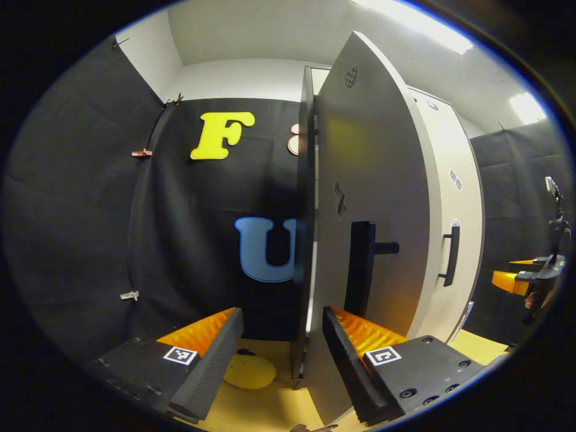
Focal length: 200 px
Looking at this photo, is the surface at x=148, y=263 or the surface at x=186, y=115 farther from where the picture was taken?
surface at x=186, y=115
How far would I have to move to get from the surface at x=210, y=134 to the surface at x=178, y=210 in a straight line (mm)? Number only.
425
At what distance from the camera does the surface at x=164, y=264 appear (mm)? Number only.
677
